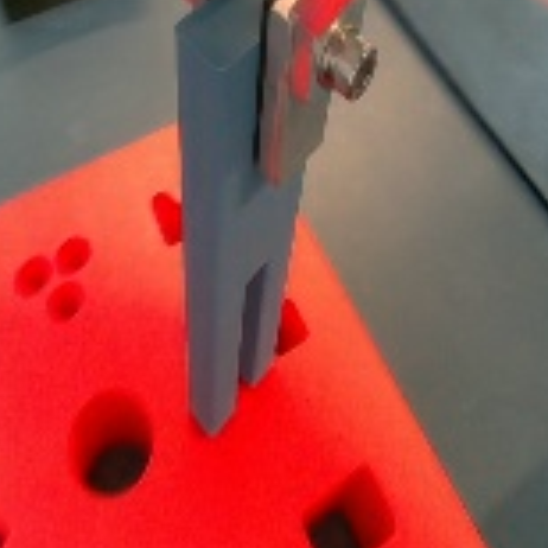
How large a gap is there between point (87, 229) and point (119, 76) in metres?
0.15

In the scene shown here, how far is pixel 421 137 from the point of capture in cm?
39.9

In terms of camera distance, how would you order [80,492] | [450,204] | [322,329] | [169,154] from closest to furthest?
1. [80,492]
2. [322,329]
3. [169,154]
4. [450,204]

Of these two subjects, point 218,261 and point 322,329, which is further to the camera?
point 322,329

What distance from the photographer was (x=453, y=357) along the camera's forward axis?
330mm

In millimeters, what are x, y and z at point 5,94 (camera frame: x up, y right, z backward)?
(94, -187, -367)

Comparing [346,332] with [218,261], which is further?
[346,332]

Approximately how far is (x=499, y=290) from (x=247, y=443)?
19.2 cm

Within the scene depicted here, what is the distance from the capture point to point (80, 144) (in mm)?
358

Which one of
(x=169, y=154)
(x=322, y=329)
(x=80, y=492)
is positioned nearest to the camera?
(x=80, y=492)

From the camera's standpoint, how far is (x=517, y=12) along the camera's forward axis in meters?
0.40

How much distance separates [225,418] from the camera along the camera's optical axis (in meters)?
0.23

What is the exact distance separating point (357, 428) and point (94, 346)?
0.12m

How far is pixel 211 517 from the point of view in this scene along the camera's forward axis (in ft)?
0.74

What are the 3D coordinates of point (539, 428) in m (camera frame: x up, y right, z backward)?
(-0.062, 0.143, -0.319)

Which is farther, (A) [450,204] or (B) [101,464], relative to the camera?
(A) [450,204]

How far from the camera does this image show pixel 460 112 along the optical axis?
16.28 inches

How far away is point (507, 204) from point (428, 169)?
53mm

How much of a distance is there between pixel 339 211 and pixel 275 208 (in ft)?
0.63

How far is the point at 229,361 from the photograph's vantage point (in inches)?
8.07

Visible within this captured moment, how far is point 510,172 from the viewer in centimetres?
39.5

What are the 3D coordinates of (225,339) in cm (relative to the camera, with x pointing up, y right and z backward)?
(-1.7, -1.7, -19.4)

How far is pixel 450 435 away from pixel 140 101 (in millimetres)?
252
